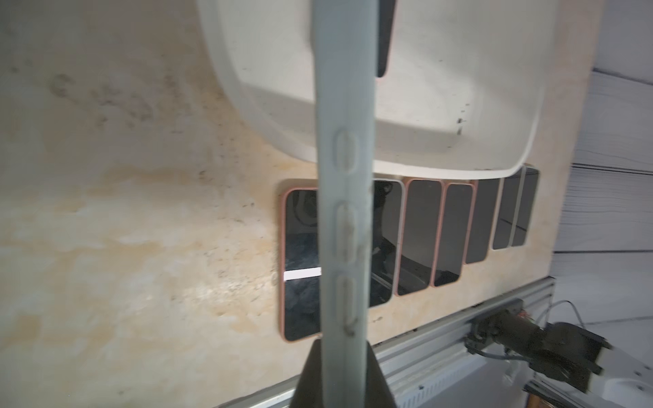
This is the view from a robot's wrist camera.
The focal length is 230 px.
What's the camera depth reading for the spot at (x=307, y=336)? Report lengths in m. Leave out the unit. Answer: 0.238
Depth reading at the spot at (x=243, y=362)? Report lengths in m. Leave out the unit. Answer: 0.213
distance from camera to the spot at (x=225, y=121)? Report lengths in m. Leave out the unit. Answer: 0.179
